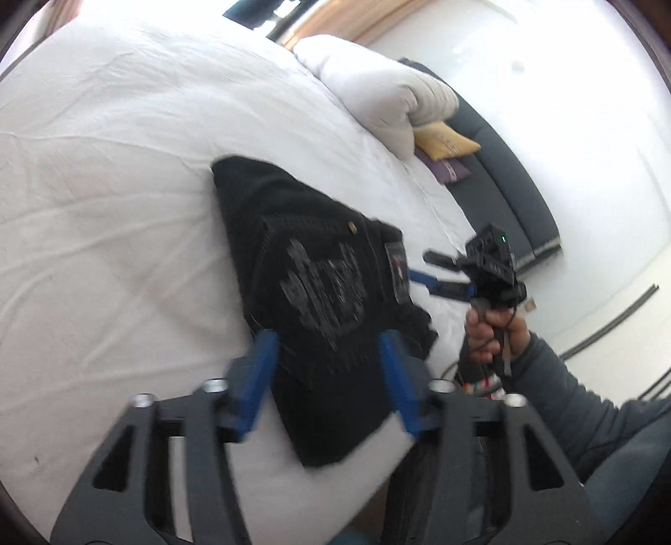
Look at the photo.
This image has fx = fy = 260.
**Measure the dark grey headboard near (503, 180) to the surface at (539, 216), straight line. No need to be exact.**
About 431 millimetres, straight-line.

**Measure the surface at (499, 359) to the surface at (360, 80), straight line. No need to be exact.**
About 1381 millimetres, straight-line.

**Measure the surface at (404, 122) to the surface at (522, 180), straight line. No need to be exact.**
About 1365 millimetres, straight-line.

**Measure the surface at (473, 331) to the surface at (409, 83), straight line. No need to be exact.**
About 1199 millimetres, straight-line.

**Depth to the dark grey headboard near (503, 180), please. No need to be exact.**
Its depth is about 1708 millimetres.

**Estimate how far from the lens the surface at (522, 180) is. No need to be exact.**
It's 1634 millimetres away.

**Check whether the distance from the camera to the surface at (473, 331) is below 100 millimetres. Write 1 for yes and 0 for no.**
0

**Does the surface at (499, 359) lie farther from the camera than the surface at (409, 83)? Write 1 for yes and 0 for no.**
0

